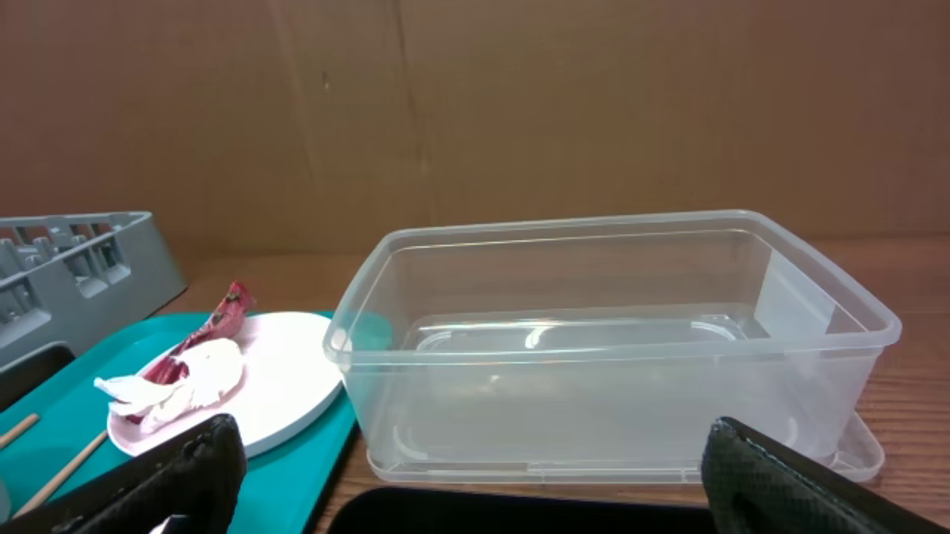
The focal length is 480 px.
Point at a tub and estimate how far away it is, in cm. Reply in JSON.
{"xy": [609, 349], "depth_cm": 25.2}
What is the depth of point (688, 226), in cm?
40.1
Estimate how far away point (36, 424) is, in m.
0.397
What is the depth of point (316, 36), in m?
0.552
